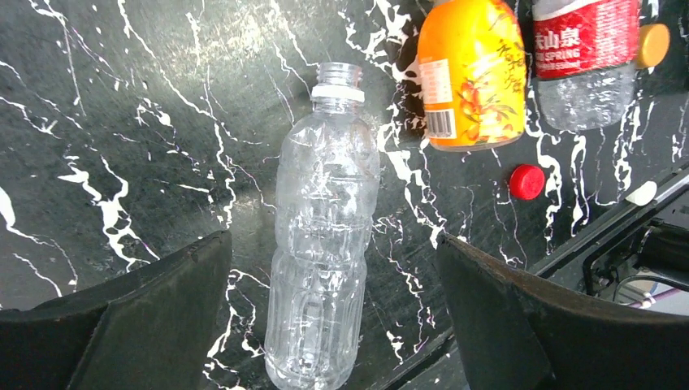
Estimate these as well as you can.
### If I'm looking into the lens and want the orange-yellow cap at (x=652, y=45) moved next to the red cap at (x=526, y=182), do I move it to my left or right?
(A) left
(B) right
(B)

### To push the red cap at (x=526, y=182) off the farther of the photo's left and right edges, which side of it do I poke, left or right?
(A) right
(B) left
(A)

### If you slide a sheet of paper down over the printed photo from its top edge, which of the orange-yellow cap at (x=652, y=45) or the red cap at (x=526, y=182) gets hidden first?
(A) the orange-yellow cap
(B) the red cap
(A)

